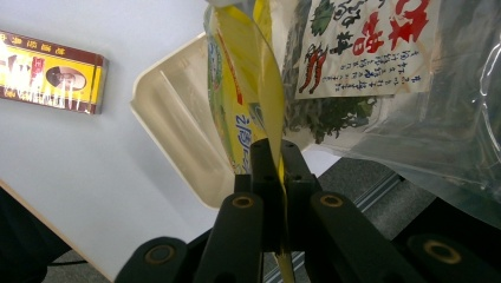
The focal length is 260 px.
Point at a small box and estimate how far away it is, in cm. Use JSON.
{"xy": [52, 73], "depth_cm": 23.9}
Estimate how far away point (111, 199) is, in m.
0.290
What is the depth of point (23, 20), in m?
0.246
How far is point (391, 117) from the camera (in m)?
0.152
